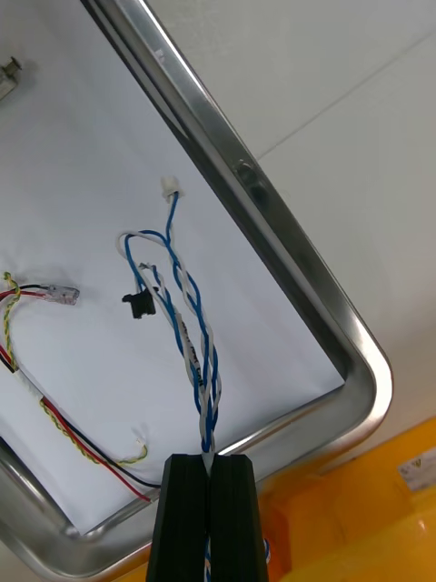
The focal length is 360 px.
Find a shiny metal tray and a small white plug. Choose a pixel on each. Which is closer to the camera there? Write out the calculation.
Shiny metal tray: at (27, 520), depth ≈ 23.2 cm
Small white plug: at (168, 185), depth ≈ 19.8 cm
Depths: 19.8 < 23.2
Closer: small white plug
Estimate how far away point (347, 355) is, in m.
0.200
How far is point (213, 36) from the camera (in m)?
0.184
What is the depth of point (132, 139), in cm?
19.4
